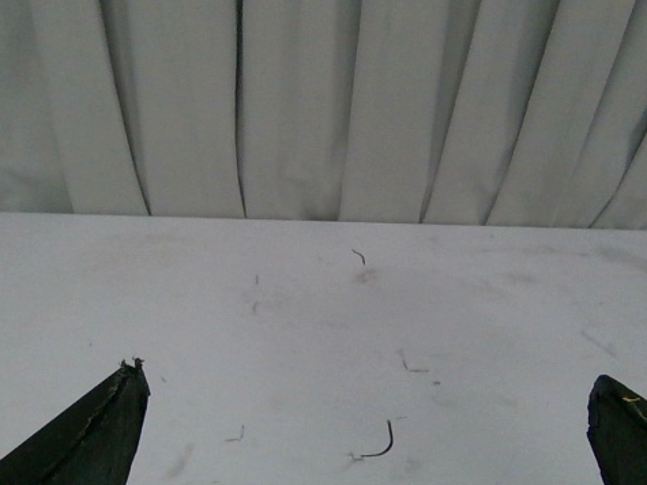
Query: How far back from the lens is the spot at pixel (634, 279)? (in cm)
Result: 62.2 centimeters
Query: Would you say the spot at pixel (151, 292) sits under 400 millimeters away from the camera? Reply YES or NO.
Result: NO
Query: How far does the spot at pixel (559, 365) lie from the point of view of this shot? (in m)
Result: 0.491 meters
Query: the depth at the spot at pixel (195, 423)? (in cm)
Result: 41.0 centimeters
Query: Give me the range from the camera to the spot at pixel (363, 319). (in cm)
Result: 53.6 centimeters
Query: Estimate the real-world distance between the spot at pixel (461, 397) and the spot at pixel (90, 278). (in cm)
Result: 39.4 centimeters
